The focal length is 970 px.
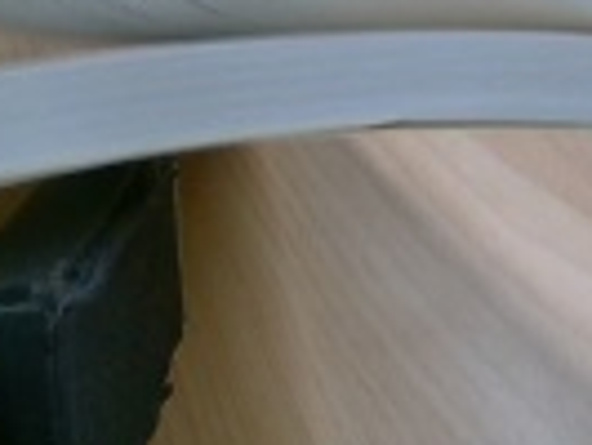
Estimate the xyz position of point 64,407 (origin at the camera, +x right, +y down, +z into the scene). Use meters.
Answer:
(-0.016, 0.012, 0.070)

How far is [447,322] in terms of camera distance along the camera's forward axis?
0.728 feet

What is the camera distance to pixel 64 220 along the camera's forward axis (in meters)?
0.080

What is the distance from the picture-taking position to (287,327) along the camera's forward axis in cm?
22.3

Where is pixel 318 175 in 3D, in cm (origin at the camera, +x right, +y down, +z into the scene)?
(0.6, -1.3, 25.6)

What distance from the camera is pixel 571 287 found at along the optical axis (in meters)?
0.228

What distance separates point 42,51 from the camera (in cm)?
29.5

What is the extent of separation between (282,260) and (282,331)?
21 mm

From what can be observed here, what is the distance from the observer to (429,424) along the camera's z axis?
0.672 ft

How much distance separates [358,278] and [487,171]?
0.051 metres

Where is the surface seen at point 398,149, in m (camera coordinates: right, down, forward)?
(0.028, -0.020, 0.262)

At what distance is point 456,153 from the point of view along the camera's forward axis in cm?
26.0

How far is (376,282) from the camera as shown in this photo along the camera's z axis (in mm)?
231

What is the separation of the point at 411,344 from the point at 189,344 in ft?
0.161

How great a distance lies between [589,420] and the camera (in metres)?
0.204
